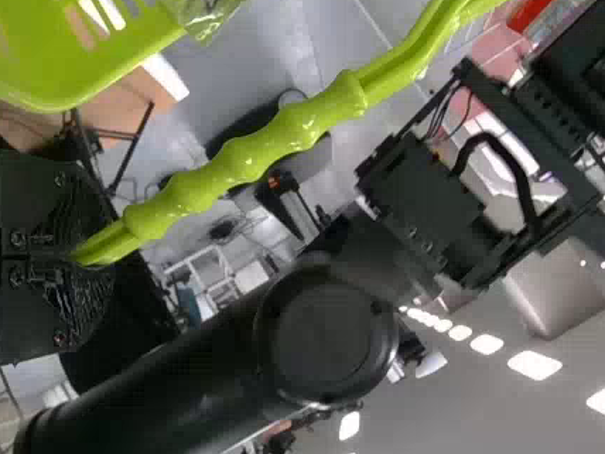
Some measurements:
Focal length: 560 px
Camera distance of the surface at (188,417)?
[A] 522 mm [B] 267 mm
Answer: B
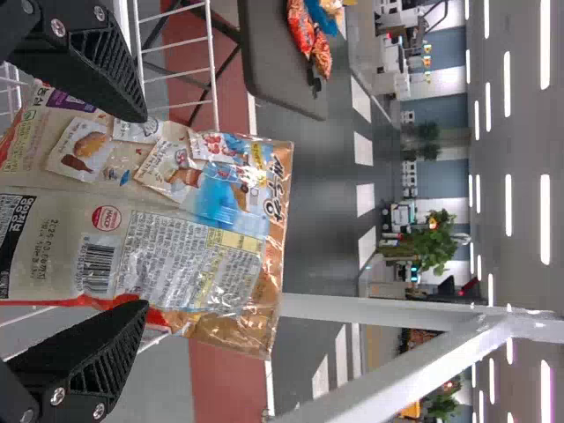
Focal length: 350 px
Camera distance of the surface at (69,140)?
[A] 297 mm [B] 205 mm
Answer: B
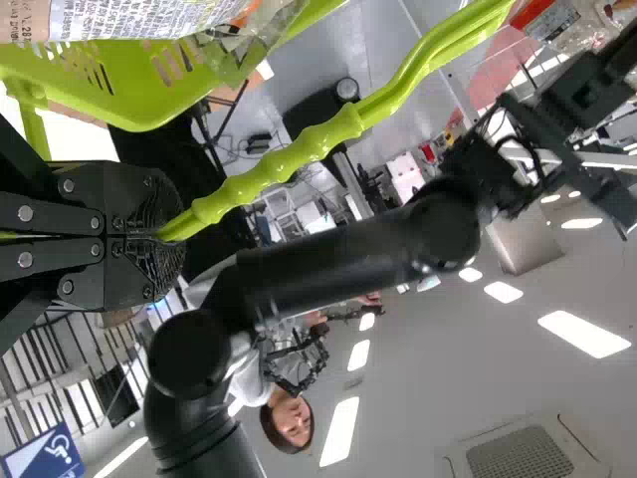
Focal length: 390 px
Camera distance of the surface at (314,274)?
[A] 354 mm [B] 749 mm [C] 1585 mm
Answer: A
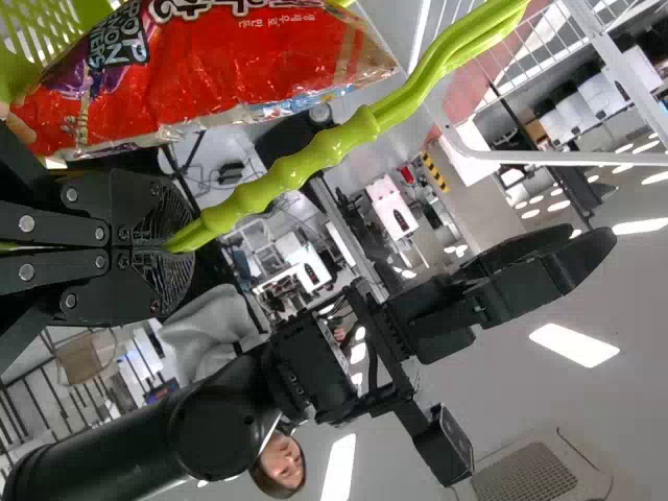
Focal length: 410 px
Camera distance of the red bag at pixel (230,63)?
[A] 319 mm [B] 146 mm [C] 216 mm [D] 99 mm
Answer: C
